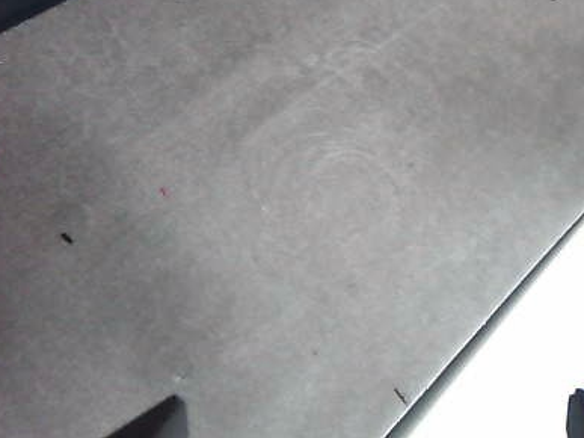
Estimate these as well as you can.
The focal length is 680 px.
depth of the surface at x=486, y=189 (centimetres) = 36
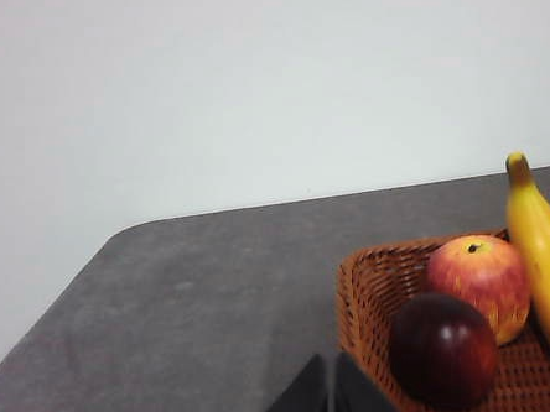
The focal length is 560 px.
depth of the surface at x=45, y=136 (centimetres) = 73
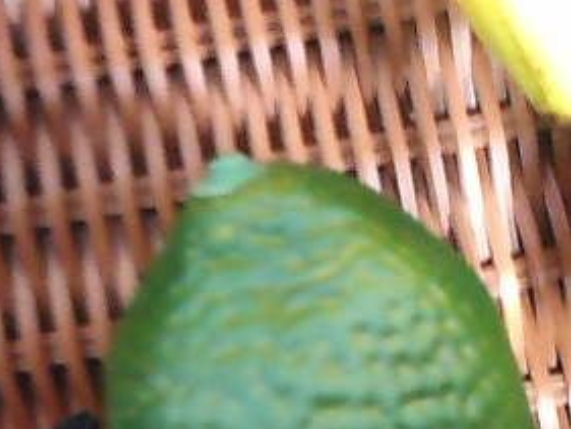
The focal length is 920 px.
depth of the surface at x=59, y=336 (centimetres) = 16
